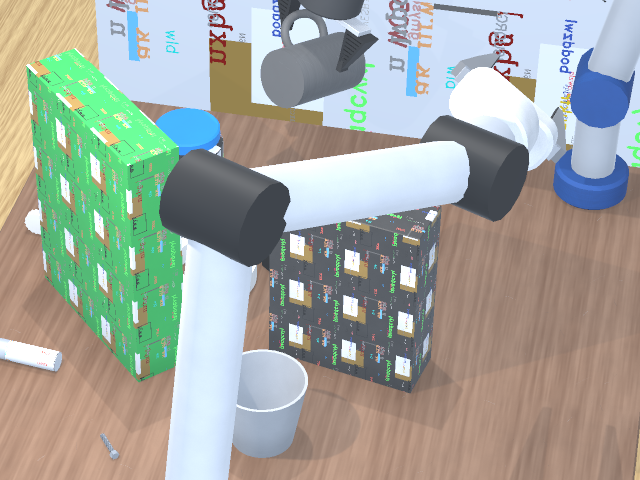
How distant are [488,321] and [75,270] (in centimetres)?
44.4

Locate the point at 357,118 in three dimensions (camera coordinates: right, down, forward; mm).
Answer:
(49, -157, 2578)

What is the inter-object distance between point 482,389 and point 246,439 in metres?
0.264

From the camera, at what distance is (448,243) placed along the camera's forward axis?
7.367ft

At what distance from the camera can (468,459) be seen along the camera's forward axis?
1.980 metres

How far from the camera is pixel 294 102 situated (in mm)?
2262

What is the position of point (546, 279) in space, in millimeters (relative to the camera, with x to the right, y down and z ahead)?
(250, 44, 2199)

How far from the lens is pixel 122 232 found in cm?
195.0

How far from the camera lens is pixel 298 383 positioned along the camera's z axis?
1976mm

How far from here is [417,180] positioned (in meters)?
1.555

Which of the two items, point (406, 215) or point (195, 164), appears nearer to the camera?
point (195, 164)

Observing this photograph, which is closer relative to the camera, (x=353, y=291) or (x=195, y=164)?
(x=195, y=164)

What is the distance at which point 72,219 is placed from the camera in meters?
2.053

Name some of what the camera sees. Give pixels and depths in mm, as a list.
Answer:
- mug (307, 66): 2249 mm

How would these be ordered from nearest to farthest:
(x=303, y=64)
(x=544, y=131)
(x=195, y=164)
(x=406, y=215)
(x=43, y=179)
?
1. (x=195, y=164)
2. (x=544, y=131)
3. (x=406, y=215)
4. (x=43, y=179)
5. (x=303, y=64)

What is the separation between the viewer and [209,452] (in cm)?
155.6

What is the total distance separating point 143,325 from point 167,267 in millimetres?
69

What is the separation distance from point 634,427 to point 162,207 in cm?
73.8
